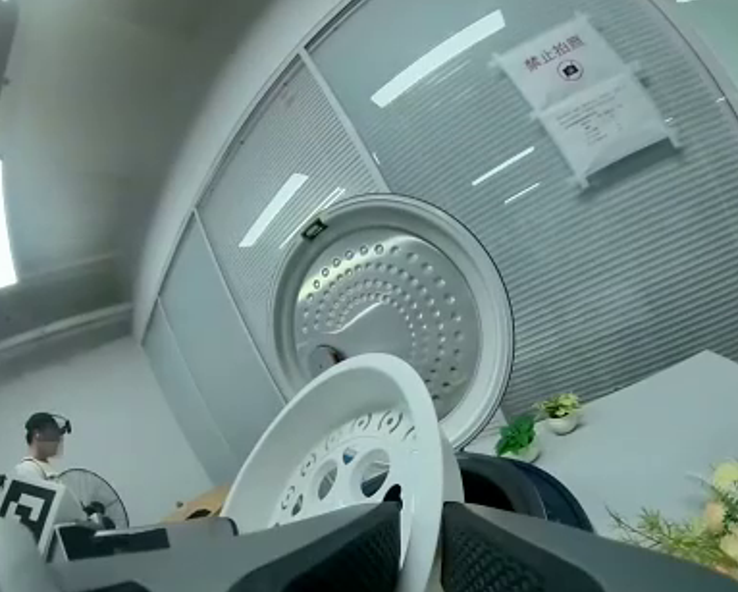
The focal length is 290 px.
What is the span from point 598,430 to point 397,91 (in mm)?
1158

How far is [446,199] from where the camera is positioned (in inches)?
36.01

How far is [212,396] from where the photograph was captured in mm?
2040

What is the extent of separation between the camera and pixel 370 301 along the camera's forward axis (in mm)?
305

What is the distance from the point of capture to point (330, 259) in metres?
0.327

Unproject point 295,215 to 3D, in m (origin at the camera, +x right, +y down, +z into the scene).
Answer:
(-0.318, -0.354, 1.282)

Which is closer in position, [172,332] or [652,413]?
[652,413]

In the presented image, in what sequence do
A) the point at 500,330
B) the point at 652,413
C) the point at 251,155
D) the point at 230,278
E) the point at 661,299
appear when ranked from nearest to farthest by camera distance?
the point at 500,330
the point at 652,413
the point at 661,299
the point at 251,155
the point at 230,278

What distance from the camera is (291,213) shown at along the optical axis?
1292mm

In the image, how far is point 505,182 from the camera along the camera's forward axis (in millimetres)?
804

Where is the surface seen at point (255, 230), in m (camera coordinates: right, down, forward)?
(-0.563, -0.334, 1.450)

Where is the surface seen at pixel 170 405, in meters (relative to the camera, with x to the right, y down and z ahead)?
(-2.132, 1.041, 2.666)

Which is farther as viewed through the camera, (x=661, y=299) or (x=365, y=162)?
(x=365, y=162)

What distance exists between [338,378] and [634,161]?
0.948 metres

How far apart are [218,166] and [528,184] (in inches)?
60.74

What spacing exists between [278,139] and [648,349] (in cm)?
163.1

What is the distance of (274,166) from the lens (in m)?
1.321

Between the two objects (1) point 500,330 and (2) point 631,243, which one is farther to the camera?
(2) point 631,243

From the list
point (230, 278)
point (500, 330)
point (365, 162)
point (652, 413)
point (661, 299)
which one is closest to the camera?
point (500, 330)

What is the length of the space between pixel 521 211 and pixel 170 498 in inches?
138.97

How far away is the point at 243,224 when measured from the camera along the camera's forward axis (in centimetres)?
149.5

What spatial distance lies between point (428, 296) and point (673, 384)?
552 millimetres

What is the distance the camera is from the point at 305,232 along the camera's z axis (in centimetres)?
31.9
